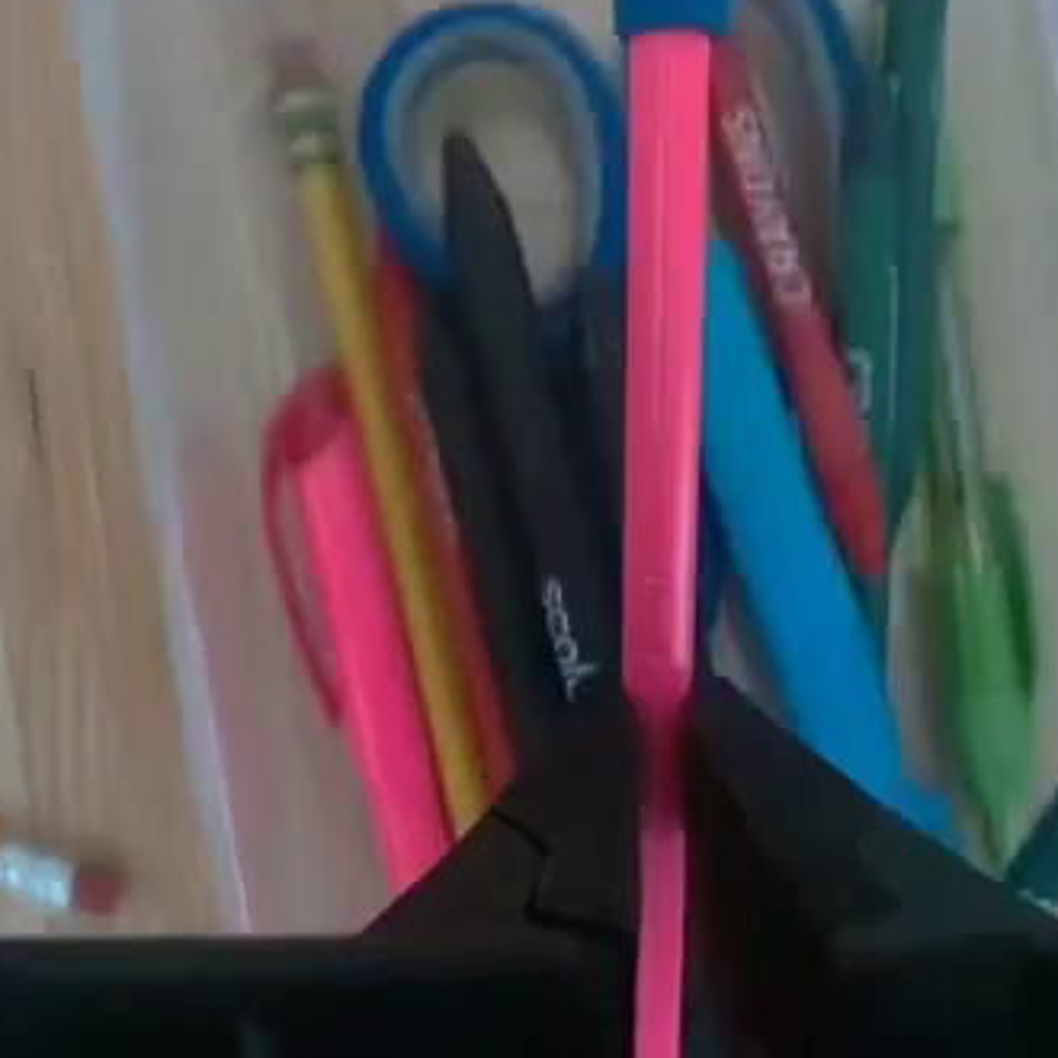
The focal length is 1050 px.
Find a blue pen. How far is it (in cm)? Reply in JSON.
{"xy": [780, 546], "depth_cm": 14.9}
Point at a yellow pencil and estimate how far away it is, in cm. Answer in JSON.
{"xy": [302, 97], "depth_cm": 16.7}
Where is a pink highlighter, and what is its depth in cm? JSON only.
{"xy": [309, 437], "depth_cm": 15.7}
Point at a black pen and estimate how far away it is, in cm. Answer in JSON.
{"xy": [495, 296], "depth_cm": 15.3}
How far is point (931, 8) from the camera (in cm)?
15.7
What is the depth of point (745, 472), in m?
0.149
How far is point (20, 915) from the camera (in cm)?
16.7
